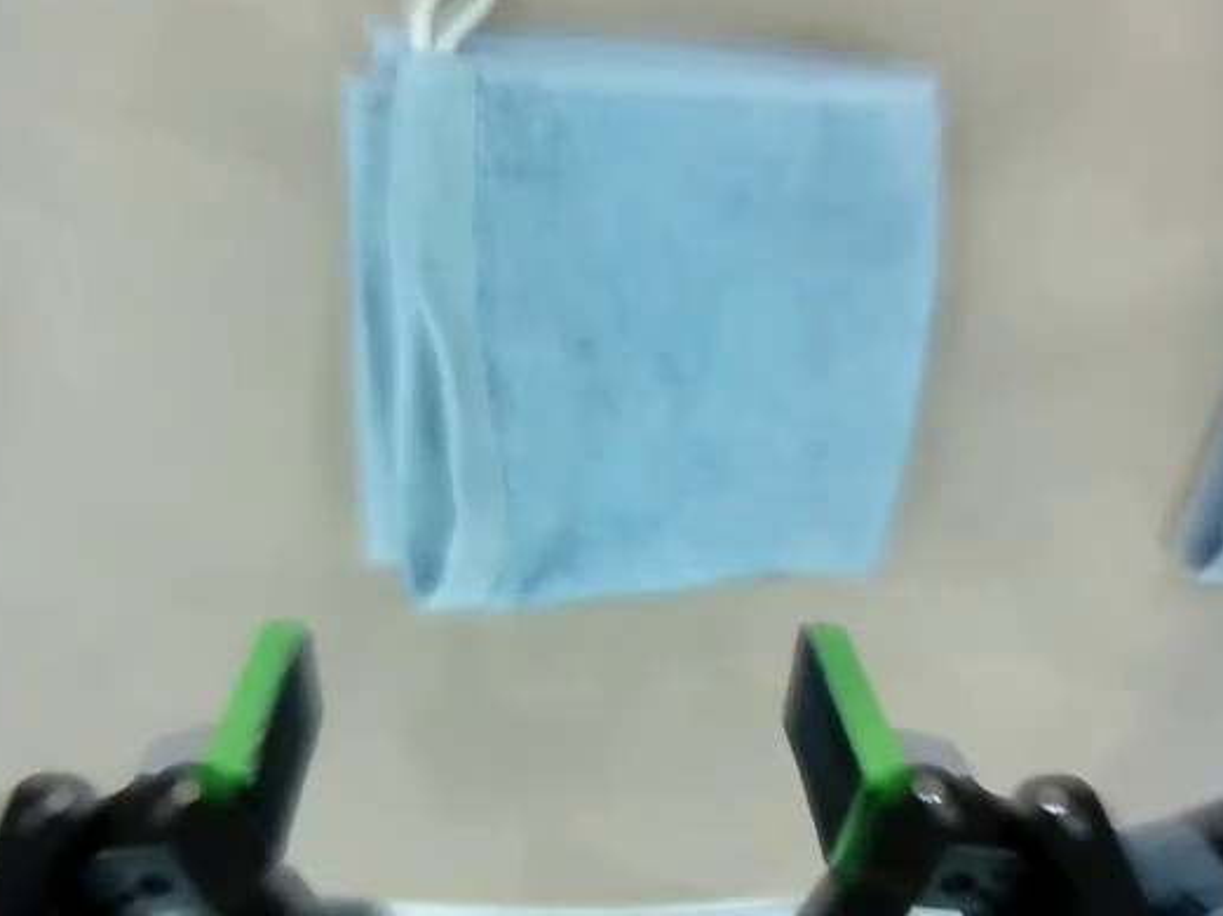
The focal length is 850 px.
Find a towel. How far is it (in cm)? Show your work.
Pixel: (646, 259)
Opposite edges: (357, 308), (930, 308)
Apparent size = 930 − 357 = 573 px
Physical size ≈ 19.1 cm
Depth = focal length × physical size ÷ apparent size = 850 × 19.1 ÷ 573 = 28.3 cm
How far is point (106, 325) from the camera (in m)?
0.261
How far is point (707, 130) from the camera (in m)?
0.248
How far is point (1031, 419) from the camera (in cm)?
29.4
